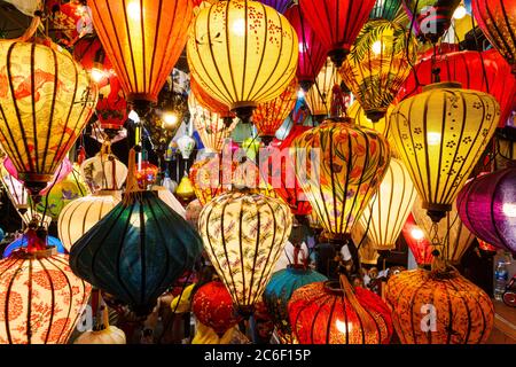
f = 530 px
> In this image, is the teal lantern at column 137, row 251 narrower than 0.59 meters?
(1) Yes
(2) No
(1) Yes
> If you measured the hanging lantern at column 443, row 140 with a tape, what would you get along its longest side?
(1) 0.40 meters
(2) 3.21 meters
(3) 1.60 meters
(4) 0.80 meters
(1) 0.40 meters
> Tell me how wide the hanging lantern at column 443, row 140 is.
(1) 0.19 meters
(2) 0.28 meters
(2) 0.28 meters
